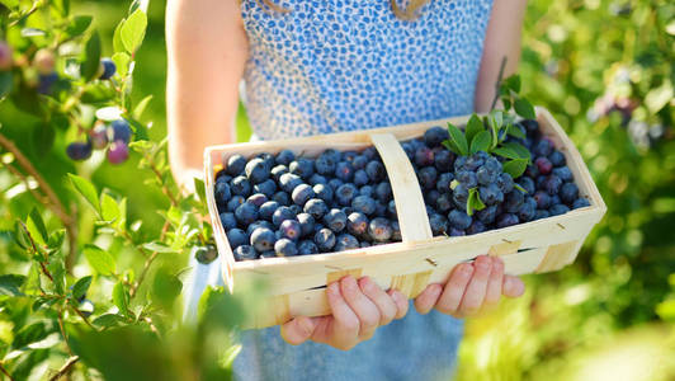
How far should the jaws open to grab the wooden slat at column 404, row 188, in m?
0.020 m.
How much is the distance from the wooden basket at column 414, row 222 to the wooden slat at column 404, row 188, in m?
0.028 m.
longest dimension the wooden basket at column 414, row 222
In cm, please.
29.2 cm.
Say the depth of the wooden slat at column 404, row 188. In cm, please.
50.0 cm.
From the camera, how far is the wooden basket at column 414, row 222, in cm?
48.8 cm.
